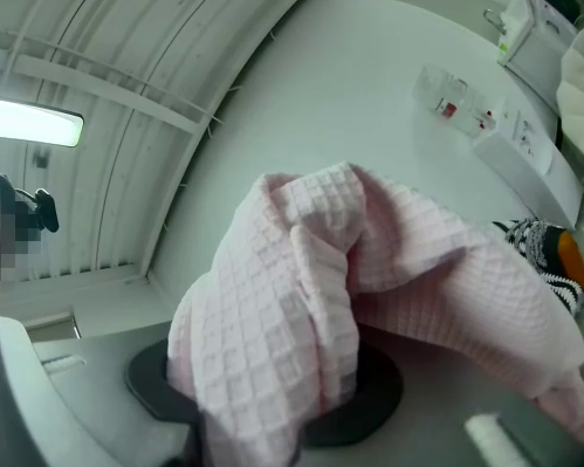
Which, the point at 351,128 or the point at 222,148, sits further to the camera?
the point at 222,148

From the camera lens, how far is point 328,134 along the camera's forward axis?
1.330 metres

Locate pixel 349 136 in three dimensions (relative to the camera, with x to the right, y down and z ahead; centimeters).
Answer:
(46.2, -74.9, 126.5)

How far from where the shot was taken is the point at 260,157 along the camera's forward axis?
5.297 ft

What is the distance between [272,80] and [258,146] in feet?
2.515

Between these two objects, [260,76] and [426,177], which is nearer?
[426,177]

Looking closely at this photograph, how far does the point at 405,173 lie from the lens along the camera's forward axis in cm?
112.1

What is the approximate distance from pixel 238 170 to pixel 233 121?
24.49 inches

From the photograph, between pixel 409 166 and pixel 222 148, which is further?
pixel 222 148

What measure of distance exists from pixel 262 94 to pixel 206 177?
3.798 ft

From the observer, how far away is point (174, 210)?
7.527 ft

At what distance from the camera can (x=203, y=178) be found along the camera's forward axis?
1.977 meters

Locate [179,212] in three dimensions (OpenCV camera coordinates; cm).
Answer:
(-161.4, -30.5, 223.4)

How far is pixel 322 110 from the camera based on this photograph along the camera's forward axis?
4.352 feet

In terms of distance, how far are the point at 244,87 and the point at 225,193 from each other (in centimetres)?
128.7

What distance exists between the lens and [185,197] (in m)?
2.161

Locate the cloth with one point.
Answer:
(363, 273)

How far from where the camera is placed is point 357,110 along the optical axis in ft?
3.966
